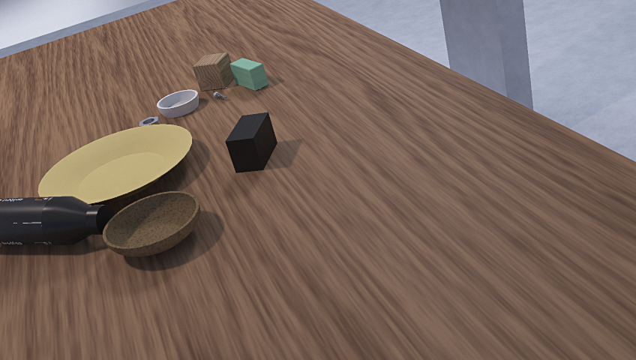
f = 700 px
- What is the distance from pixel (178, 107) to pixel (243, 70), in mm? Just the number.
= 105
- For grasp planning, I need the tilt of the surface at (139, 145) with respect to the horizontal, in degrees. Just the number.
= 24
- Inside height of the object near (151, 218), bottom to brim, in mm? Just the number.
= 20
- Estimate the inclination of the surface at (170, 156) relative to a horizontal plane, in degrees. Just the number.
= 24
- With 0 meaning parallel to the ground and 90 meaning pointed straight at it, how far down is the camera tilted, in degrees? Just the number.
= 29
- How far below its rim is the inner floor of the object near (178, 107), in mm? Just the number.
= 13
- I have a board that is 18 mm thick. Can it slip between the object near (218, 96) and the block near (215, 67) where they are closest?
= Yes
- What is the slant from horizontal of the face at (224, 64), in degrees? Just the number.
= 90
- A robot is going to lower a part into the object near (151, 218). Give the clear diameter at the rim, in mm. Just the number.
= 91
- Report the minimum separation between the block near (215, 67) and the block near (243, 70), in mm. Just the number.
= 12
